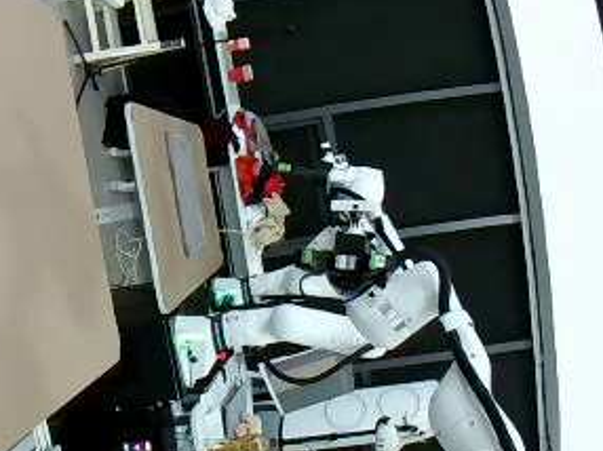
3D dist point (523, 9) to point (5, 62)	429.4 centimetres
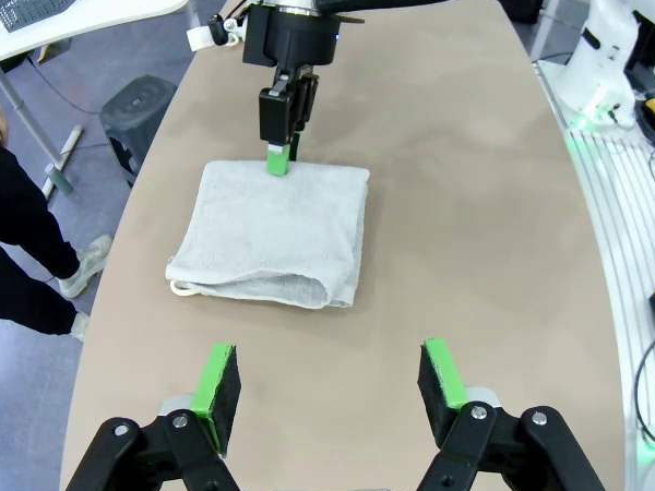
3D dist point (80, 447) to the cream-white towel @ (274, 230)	32.1 centimetres
